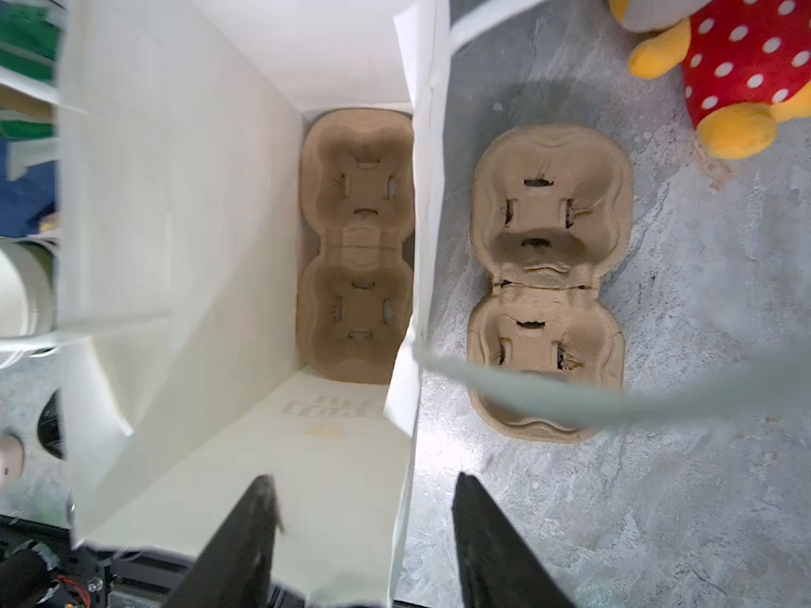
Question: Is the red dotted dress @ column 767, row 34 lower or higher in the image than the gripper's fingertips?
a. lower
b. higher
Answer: b

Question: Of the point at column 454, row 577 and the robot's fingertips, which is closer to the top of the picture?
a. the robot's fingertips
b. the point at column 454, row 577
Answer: a

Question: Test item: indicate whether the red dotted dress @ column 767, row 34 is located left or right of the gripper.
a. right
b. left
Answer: a

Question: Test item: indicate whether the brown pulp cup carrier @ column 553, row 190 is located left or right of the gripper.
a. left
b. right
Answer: b

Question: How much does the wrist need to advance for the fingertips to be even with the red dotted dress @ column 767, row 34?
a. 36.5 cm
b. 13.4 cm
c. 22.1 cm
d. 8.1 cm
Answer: c

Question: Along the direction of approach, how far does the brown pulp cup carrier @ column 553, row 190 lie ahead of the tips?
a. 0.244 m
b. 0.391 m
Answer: a

